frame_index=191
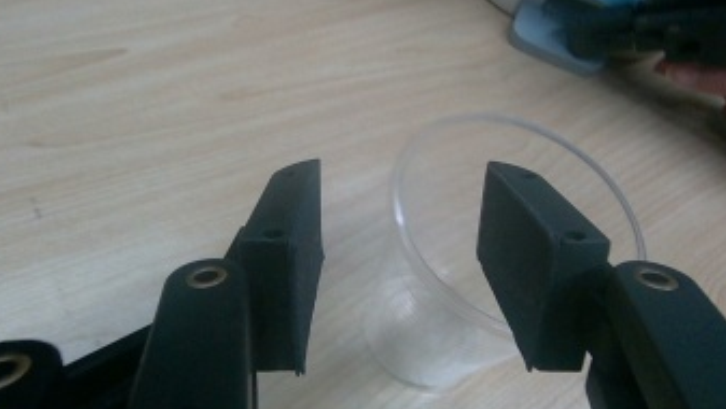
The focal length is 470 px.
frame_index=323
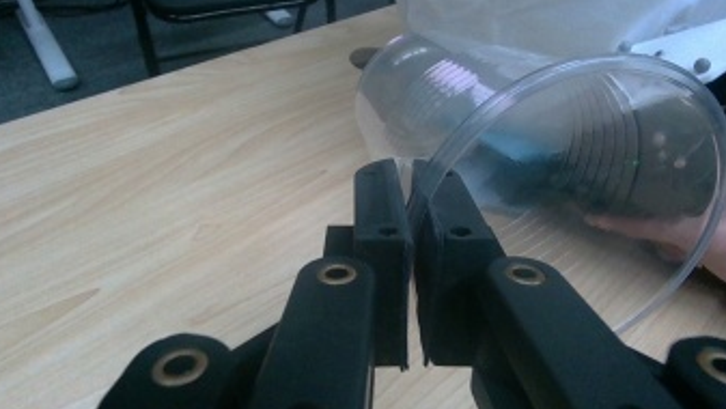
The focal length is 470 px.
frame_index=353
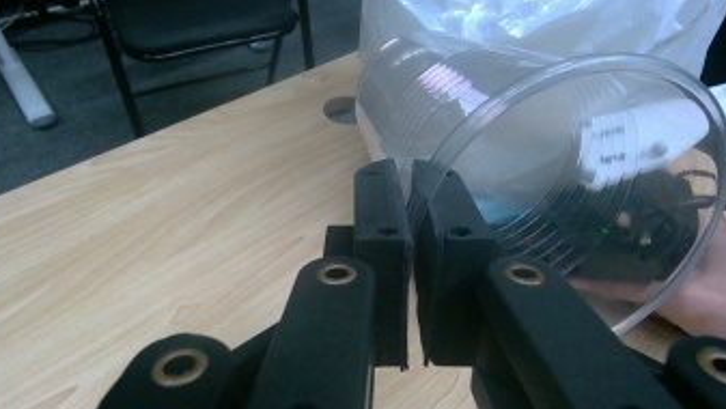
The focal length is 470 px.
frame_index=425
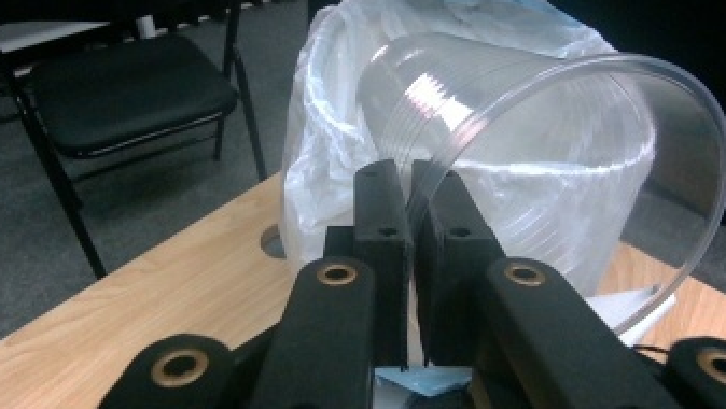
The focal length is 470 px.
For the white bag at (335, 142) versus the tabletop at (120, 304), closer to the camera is the white bag.
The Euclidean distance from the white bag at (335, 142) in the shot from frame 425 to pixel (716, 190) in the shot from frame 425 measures six inches.
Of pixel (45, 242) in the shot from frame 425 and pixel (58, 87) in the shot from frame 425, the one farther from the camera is pixel (45, 242) in the shot from frame 425.
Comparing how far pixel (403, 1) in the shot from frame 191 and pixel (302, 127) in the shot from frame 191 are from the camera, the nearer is pixel (302, 127) in the shot from frame 191.
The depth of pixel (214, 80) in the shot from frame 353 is sixty inches.
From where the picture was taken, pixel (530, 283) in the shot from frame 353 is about three inches away.
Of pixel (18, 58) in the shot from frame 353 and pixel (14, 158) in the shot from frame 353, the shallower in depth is pixel (14, 158) in the shot from frame 353.
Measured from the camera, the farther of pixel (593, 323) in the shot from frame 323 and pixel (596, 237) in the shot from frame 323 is pixel (596, 237) in the shot from frame 323.
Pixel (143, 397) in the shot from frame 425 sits two inches from the camera.
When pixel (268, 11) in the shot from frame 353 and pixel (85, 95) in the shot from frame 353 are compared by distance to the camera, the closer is pixel (268, 11) in the shot from frame 353.
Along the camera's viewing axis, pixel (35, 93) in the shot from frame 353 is fifty-four inches out.
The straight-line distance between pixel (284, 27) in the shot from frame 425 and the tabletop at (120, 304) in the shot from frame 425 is eighty-one inches.
